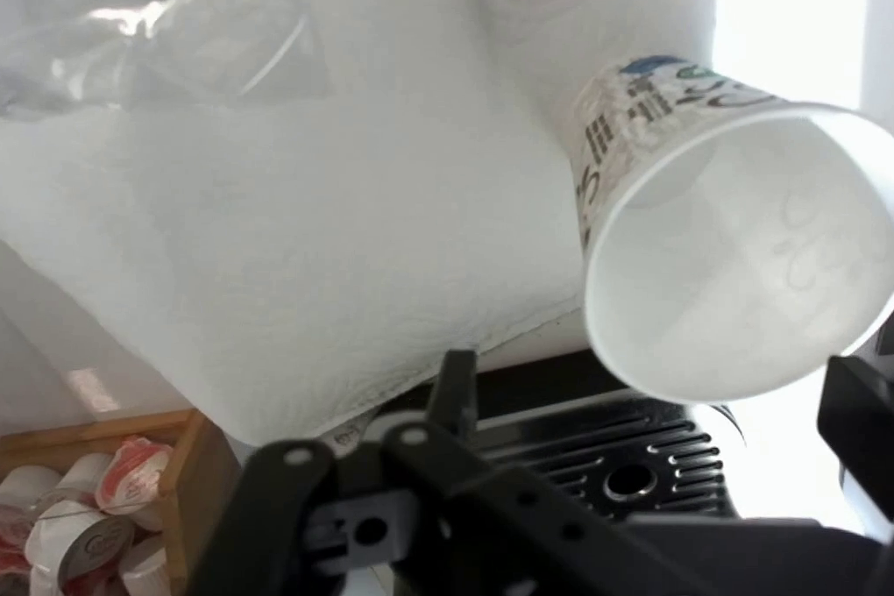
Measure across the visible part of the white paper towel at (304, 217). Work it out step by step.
Real span: about 20.5 cm
Edge pixels: (83, 305), (542, 123)
Span in pixels = sqrt((542 - 83)^2 + (305 - 123)^2) = 494 px
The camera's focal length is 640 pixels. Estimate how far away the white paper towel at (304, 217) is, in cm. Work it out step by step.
Distance from the camera = focal length * real span / span in pixels = 640 * 20.5 / 494 = 26.6 cm
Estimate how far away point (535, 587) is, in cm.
8.1
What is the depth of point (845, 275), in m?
0.185
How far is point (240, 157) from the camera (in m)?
0.244
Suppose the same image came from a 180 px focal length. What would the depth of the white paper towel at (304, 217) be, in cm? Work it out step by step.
Distance from the camera = focal length * real span / span in pixels = 180 * 20.5 / 494 = 7.5 cm
